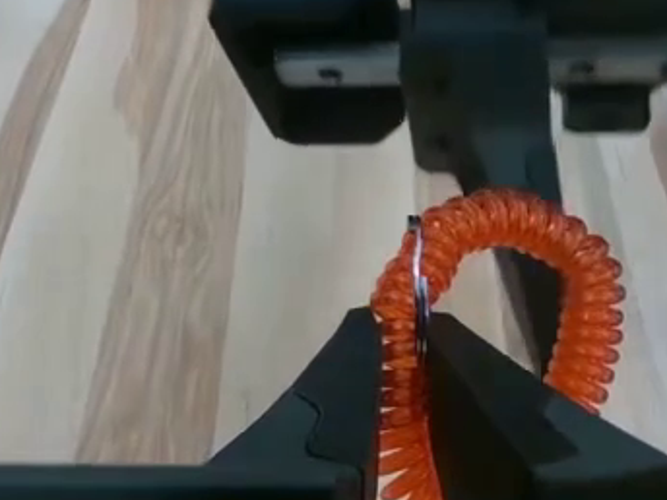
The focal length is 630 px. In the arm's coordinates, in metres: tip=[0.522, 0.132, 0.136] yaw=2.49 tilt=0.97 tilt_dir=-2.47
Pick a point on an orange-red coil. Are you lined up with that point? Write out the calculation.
Orange-red coil: pixel (491, 219)
Going straight down, the gripper lands at: (403, 334)
Gap right in the picture ~ 0.009 m
Gap up in the picture ~ 0.016 m
Picture right, in the arm's axes = (cos(yaw), sin(yaw)) = (cos(2.49), sin(2.49)) = (-0.795, 0.606)
Picture up, in the arm's axes = (-sin(yaw), cos(yaw)) = (-0.606, -0.795)
Move = gap right * picture right + gap up * picture up = 0.009 * (-0.795, 0.606) + 0.016 * (-0.606, -0.795) = (-0.017, -0.007) m
Target = tip + move = (0.522, 0.132) + (-0.017, -0.007) = (0.505, 0.125) m
Distance to move = sqrt((-0.017)**2 + (-0.007)**2) = 0.018 m
Lined up (within 0.02 m)? 0.018 < 0.02, so yes
